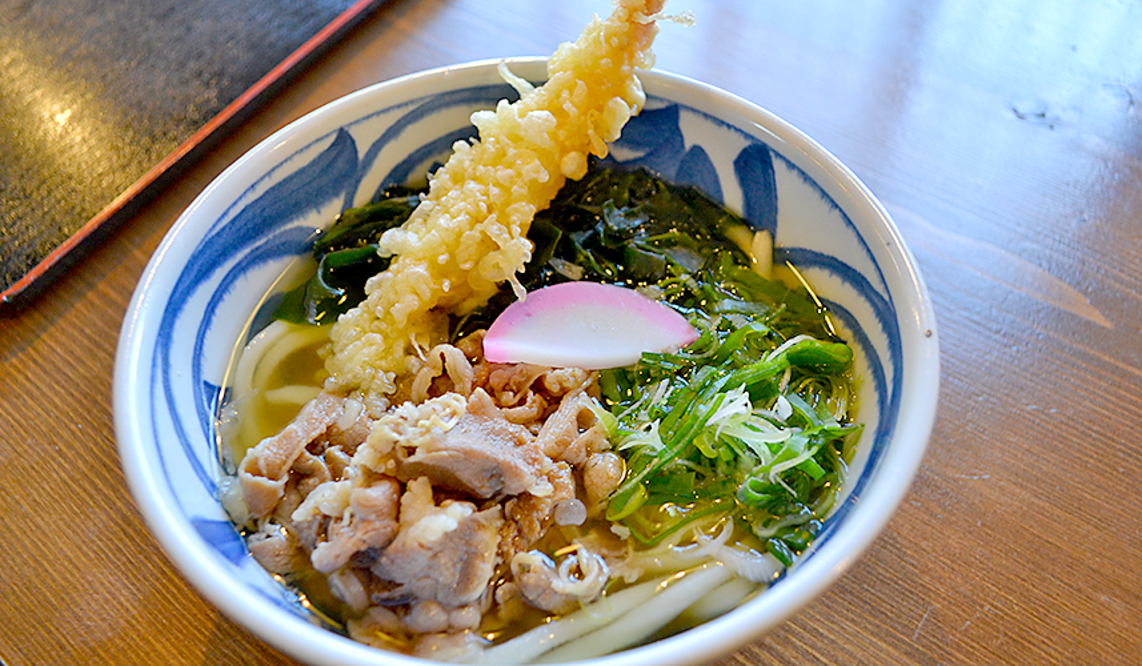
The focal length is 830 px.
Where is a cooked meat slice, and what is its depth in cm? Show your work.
Location: (476, 454)
Endpoints: (397, 454), (543, 454)
Size in pixels = 543 - 397 = 146 px
Actual size ~ 3.6 cm
Distance = focal length * actual size / size in pixels = 830 * 3.6 / 146 = 20.5 cm
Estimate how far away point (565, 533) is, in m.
0.22
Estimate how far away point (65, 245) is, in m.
0.28
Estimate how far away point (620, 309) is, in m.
0.25
